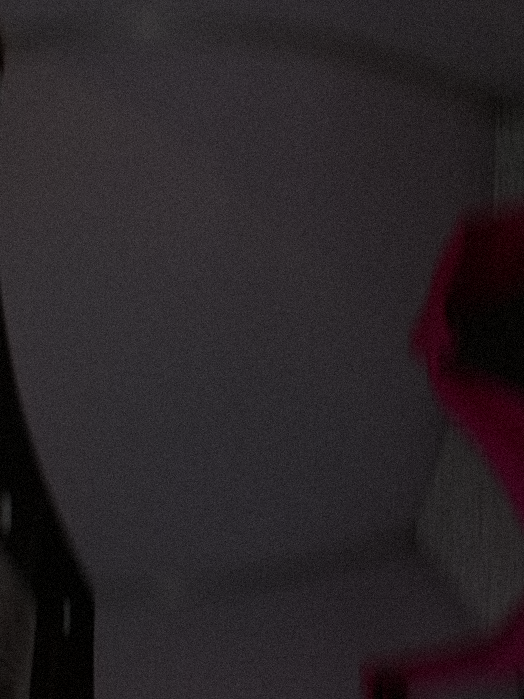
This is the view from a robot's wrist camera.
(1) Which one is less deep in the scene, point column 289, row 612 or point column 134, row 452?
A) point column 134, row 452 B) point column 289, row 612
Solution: A)
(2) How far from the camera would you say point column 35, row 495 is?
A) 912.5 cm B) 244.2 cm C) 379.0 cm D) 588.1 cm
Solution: B)
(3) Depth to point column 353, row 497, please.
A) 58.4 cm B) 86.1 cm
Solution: B)
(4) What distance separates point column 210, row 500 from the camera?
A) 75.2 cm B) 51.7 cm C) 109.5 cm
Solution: A)
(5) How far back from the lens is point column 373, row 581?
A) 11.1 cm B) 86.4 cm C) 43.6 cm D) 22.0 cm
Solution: B)
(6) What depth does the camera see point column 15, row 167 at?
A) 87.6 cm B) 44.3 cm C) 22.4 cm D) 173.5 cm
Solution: B)
